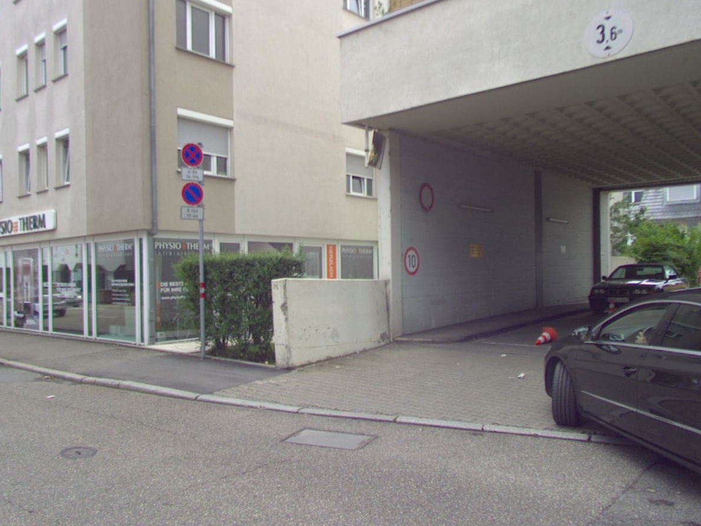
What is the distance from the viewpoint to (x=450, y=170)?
13079mm

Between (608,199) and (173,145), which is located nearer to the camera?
(173,145)

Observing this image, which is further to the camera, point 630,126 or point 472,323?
point 472,323

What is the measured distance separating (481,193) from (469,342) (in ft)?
13.8

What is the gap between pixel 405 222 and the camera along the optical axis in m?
11.6

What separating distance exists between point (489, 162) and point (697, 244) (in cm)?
1646

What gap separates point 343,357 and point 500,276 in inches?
241

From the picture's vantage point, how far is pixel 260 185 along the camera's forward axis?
1522 cm

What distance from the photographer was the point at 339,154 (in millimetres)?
17729

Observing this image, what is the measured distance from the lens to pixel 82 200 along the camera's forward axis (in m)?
14.3

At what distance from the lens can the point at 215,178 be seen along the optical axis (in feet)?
46.1

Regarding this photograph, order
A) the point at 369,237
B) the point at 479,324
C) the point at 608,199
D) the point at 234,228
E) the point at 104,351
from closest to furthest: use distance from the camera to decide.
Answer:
the point at 104,351
the point at 479,324
the point at 234,228
the point at 369,237
the point at 608,199

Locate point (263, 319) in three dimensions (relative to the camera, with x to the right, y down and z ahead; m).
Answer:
(-1.41, 0.90, 9.54)

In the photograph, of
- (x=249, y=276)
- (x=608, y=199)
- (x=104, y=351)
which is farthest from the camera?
(x=608, y=199)

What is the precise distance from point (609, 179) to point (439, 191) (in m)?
8.66

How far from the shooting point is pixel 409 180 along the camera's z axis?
1175cm

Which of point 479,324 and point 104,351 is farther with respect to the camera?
point 479,324

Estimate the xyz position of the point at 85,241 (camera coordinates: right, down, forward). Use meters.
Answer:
(-6.66, -0.53, 14.50)

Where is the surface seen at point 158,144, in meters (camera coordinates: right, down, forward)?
(-4.25, -2.55, 12.88)

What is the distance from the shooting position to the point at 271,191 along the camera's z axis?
1553cm

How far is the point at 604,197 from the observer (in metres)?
21.3

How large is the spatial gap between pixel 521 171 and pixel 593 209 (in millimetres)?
5913

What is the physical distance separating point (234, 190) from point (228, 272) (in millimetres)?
5056
